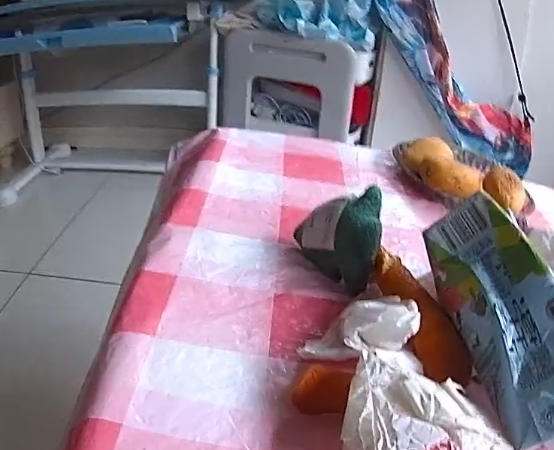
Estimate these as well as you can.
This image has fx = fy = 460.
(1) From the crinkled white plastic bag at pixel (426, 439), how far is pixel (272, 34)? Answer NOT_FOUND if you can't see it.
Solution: 111.8 cm
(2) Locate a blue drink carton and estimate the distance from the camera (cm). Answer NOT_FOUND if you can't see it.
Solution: (516, 319), 18.6 cm
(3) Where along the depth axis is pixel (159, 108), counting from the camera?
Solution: 144.1 cm
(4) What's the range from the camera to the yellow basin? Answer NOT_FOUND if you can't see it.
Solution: NOT_FOUND
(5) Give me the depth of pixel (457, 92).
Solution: 114.6 cm
